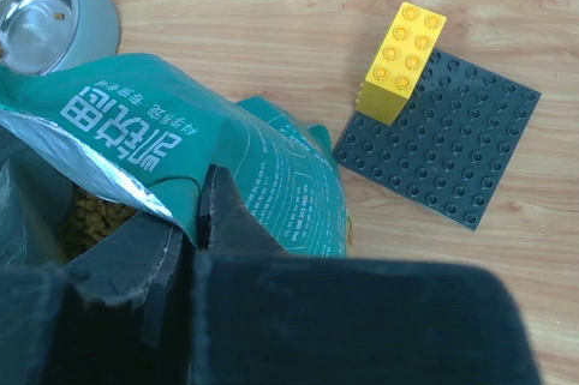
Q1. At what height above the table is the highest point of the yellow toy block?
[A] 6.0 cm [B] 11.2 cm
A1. B

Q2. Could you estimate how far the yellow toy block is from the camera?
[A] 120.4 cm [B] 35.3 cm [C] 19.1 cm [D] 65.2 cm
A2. B

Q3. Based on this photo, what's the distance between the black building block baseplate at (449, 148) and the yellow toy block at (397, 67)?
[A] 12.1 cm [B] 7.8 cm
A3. A

